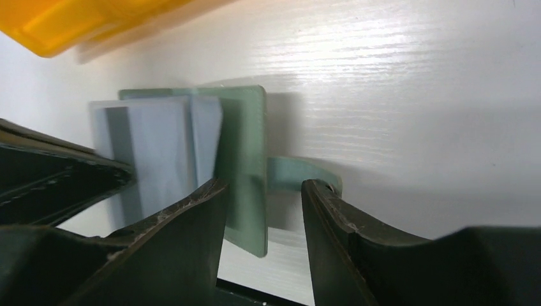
i need the depth for the surface at (x=192, y=248)
Use a full sentence. Looking through the camera, the surface at (x=192, y=248) is about 8.6 centimeters away.
Which is farther away in this picture, the surface at (x=128, y=15) or the surface at (x=461, y=34)? Use a full sentence. Of the surface at (x=128, y=15) and the surface at (x=461, y=34), the one sitting further away is the surface at (x=128, y=15).
How much farther off is the surface at (x=106, y=230) than the surface at (x=395, y=224)? Use a full sentence. Along the depth axis, the surface at (x=106, y=230) lies beyond the surface at (x=395, y=224) by 13.9 centimeters.
The surface at (x=275, y=218) is how far from the camera? Use a full sentence. The depth of the surface at (x=275, y=218) is 19.6 centimeters.
